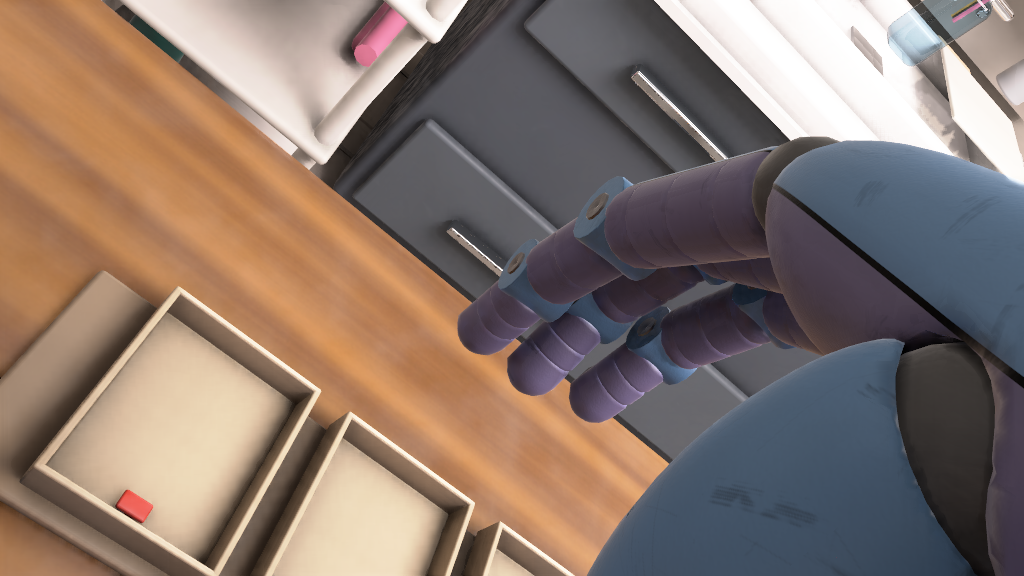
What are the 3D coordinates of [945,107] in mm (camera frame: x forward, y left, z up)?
(1523, -721, 300)

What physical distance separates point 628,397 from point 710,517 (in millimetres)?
139

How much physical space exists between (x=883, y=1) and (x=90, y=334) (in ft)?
4.70

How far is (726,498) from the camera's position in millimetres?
87

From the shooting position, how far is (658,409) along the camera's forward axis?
1.64 metres

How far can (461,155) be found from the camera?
138.0 centimetres

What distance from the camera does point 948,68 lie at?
142.7 cm

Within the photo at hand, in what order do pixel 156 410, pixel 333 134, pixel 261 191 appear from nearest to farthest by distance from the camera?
pixel 156 410, pixel 261 191, pixel 333 134

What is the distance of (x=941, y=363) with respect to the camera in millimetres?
84

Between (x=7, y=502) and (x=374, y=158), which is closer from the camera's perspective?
(x=7, y=502)

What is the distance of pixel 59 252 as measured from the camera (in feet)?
1.23

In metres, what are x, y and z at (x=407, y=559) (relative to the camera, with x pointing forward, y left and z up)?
(0.405, 0.046, -0.120)

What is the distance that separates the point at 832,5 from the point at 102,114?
3.977 ft

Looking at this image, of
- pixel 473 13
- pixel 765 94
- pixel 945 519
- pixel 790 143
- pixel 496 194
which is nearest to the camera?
pixel 945 519

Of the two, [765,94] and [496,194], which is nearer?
[765,94]

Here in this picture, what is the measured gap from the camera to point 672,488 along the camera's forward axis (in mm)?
93

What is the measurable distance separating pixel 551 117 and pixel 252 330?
95.6 cm

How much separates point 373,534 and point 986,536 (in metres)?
0.35

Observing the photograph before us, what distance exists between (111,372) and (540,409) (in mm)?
242

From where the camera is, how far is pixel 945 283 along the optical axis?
0.292 feet

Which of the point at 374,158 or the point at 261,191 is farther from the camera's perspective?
the point at 374,158

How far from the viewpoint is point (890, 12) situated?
1.48m

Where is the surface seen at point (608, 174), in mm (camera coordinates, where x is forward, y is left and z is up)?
(1357, -143, 168)
